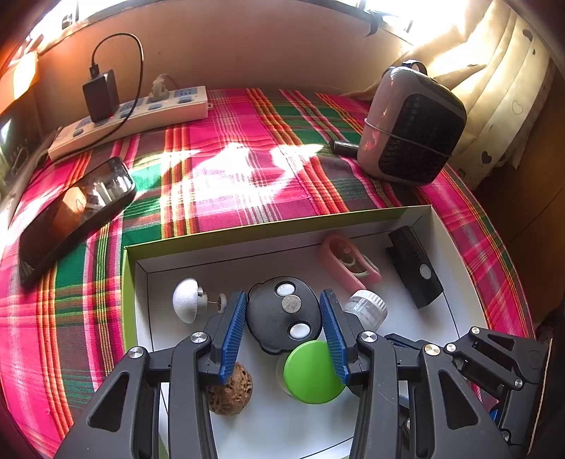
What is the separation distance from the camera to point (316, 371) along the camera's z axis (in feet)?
0.291

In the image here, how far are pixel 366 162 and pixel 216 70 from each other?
1.055 ft

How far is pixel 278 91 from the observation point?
33.2 centimetres

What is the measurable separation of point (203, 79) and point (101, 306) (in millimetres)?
394

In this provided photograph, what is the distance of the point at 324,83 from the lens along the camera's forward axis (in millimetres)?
365

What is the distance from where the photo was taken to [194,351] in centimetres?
6.9

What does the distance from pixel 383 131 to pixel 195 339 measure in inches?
8.53

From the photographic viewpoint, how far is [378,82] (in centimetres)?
34.6

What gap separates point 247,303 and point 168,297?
2.09 inches

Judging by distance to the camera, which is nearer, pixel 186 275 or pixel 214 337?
pixel 214 337

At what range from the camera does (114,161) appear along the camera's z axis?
0.164 meters

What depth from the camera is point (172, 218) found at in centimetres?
15.4

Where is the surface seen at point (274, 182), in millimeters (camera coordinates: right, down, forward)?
(-7, -53, 193)

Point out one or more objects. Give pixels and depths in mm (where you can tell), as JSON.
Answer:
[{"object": "white shallow box", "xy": [141, 282], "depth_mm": 113}, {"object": "white knob", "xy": [186, 300], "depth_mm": 103}, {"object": "phone", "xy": [73, 211]}, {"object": "black oval fob", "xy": [282, 317], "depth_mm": 110}]

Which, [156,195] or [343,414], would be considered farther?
[156,195]

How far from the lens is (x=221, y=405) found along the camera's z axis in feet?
0.253

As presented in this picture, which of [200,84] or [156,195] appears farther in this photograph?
[200,84]

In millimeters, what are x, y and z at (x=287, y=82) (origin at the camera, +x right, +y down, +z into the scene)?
(11, -316, 353)
